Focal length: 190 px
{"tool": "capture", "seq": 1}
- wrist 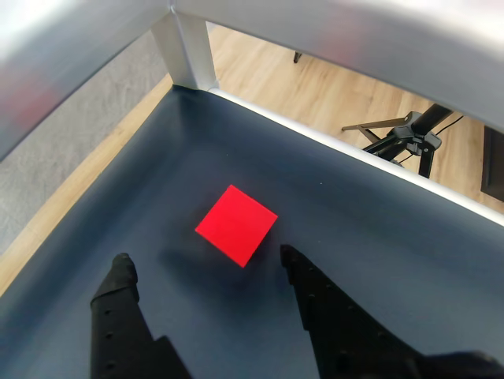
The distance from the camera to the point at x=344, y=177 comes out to 133 millimeters.
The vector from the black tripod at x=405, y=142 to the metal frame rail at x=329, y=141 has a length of 371 millimeters.
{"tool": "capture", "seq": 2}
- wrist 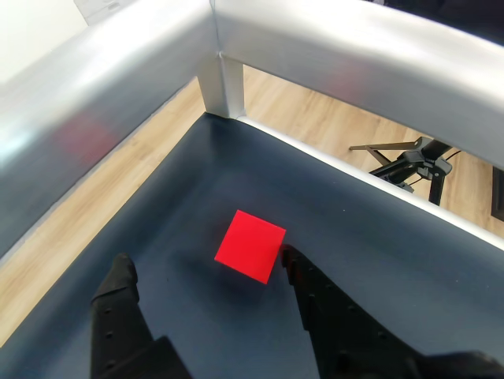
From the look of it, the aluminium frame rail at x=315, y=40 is 85 millimeters from the camera.
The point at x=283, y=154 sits 158 millimeters from the camera.
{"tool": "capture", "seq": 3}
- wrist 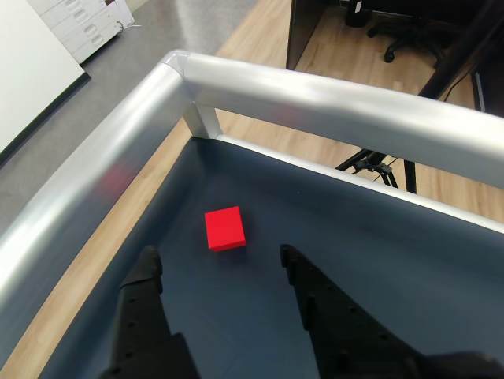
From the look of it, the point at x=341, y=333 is 65 millimeters from the camera.
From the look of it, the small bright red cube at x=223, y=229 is 159 millimeters from the camera.
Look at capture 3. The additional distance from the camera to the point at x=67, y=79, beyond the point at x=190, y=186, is 1346 millimeters.
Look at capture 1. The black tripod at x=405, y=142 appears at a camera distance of 395 millimeters.
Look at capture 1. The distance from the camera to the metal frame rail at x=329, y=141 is 143 millimeters.
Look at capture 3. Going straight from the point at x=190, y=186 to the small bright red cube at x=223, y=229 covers 74 millimeters.
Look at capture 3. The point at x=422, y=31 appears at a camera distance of 1293 millimeters.
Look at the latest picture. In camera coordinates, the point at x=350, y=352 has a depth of 59 millimeters.
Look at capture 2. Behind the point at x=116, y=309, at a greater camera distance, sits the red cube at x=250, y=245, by 39 millimeters.
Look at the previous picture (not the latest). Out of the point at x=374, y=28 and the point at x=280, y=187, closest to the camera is the point at x=374, y=28.
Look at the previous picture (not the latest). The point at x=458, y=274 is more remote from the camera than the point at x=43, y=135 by 56 millimeters.
